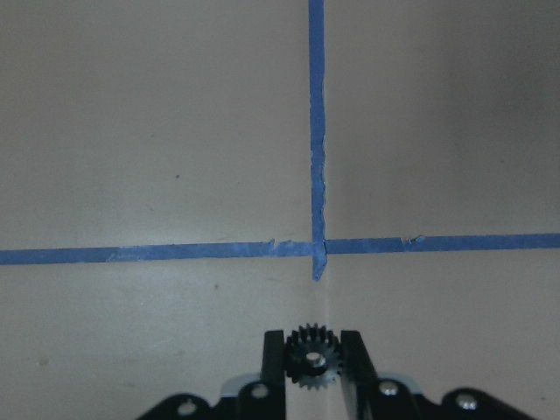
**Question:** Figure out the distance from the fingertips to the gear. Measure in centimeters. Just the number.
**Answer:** 1.2

